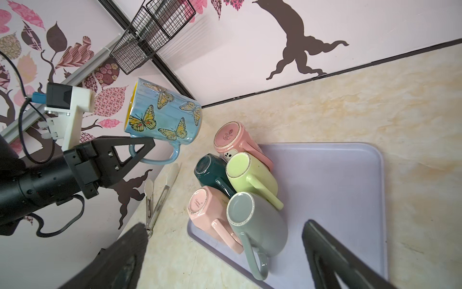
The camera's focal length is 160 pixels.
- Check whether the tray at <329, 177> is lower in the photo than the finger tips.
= nope
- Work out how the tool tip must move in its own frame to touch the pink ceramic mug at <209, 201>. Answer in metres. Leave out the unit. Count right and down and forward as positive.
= (-0.032, 0.145, 0.161)
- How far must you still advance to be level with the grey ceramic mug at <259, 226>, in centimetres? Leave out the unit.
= 10.5
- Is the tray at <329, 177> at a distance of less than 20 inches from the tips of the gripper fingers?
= yep
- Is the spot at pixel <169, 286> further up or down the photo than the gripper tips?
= down
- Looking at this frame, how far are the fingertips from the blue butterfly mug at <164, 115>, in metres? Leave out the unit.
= 0.211
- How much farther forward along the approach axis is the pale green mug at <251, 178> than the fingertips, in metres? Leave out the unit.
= 0.177
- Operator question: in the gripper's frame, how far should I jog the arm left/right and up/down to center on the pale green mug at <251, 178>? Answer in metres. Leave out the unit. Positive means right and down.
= (0.046, 0.107)
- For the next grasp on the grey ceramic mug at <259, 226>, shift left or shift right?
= right
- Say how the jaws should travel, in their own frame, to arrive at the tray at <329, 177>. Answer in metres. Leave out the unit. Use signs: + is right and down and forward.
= (0.199, 0.112, 0.187)
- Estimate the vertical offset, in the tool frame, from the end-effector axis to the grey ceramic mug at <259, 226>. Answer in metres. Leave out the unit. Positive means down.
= 0.136
